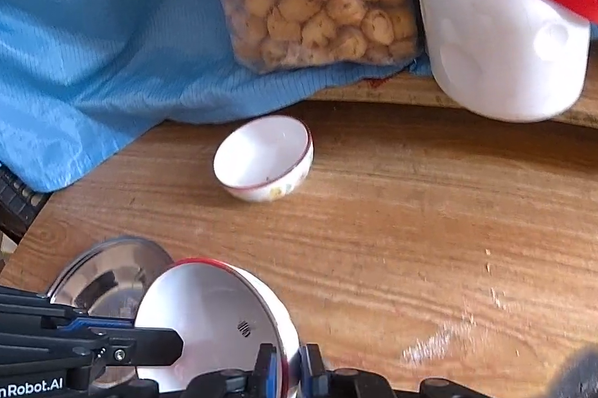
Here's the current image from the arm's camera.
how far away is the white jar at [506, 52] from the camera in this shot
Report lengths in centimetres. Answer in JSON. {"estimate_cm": 18.4}
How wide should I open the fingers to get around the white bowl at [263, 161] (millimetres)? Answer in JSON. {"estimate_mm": 83}
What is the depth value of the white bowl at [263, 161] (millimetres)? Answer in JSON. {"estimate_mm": 363}
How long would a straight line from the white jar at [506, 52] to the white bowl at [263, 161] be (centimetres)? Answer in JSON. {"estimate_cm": 22.9}
